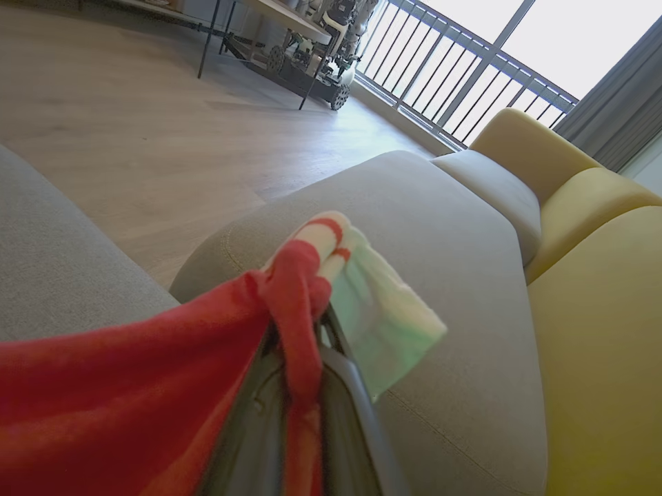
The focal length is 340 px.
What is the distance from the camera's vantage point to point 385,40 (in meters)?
2.941

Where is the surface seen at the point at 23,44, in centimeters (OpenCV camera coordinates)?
(-114.2, -76.2, 110.7)

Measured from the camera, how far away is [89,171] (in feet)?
2.764

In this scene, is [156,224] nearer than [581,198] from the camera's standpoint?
Yes

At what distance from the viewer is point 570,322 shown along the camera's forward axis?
2.603ft

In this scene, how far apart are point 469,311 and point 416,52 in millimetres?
2865

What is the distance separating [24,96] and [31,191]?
954mm

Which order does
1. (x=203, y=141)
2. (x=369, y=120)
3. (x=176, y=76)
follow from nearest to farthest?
1. (x=203, y=141)
2. (x=176, y=76)
3. (x=369, y=120)

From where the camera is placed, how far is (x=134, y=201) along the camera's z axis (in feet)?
2.790

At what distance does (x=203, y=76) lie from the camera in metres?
1.727

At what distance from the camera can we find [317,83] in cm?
234.5

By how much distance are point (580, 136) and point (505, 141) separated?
0.814 metres

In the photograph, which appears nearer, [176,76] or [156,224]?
[156,224]

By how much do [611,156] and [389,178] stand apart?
2221 millimetres

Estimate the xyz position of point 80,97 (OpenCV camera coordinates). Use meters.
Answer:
(-0.846, -0.512, 1.051)

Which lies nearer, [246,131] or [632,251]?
[632,251]

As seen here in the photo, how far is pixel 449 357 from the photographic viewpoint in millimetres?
483

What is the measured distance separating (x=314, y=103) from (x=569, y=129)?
1741mm

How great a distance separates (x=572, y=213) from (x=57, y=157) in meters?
1.731

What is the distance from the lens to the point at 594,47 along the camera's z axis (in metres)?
2.336

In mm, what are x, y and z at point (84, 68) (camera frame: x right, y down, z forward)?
(-949, -697, 1196)

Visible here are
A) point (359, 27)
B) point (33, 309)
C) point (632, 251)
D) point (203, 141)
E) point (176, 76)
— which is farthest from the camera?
point (359, 27)

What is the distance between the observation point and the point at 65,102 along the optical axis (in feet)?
3.234
